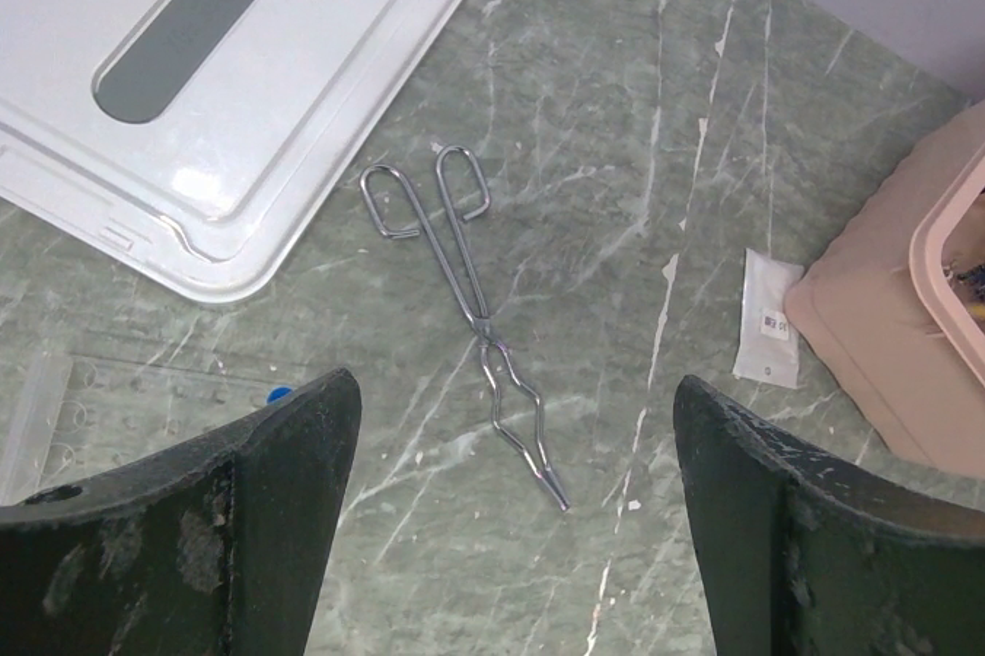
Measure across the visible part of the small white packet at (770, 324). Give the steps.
Physical size ≈ 9.1 cm
Opposite edges: (764, 382), (778, 263)
Size in pixels = √((778 - 764)² + (382 - 263)²) = 120 px
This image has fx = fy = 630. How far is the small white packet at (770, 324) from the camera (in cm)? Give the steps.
Distance = focal length × physical size / size in pixels = 630 × 9.1 / 120 = 47.8 cm
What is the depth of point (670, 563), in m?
0.413
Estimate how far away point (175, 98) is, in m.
0.338
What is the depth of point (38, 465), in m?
0.302
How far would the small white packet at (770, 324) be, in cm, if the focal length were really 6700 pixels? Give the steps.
Distance = focal length × physical size / size in pixels = 6700 × 9.1 / 120 = 508.1 cm
